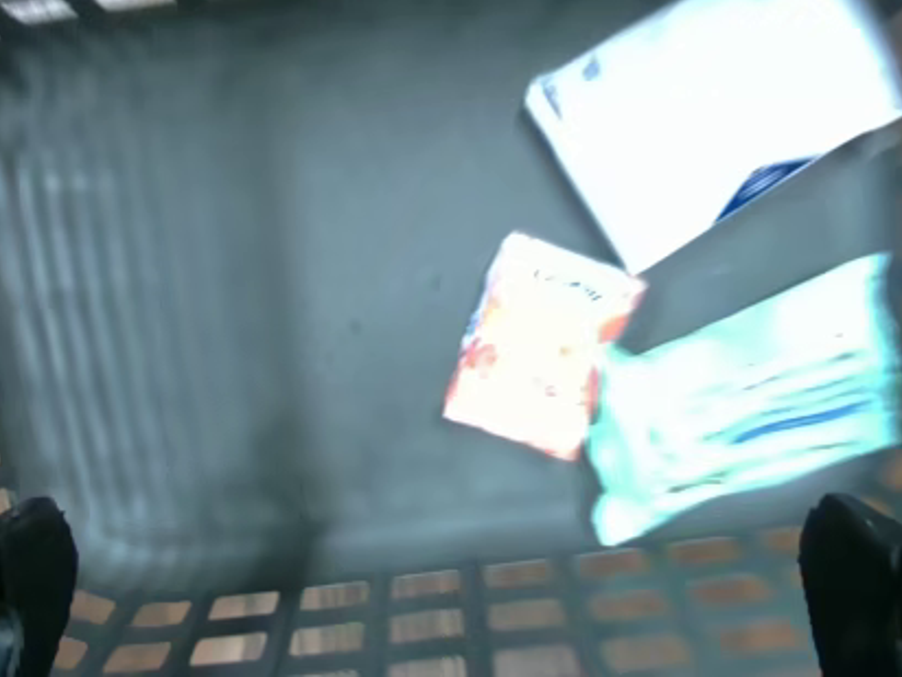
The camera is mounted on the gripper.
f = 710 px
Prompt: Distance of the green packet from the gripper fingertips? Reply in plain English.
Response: Distance from the claw tips to the green packet is estimated at 195 mm.

